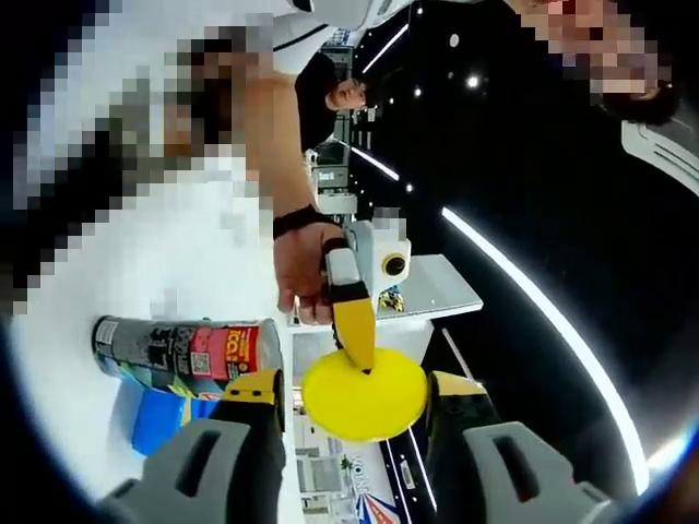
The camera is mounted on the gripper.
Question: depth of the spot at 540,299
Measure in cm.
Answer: Close to 137.6 cm.

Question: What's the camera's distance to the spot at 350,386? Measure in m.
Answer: The spot at 350,386 sits about 0.109 m away.

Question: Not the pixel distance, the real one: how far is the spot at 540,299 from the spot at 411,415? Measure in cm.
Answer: About 186.6 cm apart.

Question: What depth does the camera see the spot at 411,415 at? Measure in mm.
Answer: I'd estimate 93 mm.

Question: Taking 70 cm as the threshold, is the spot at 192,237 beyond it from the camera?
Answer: No.

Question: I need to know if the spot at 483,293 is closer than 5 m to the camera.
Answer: Yes.

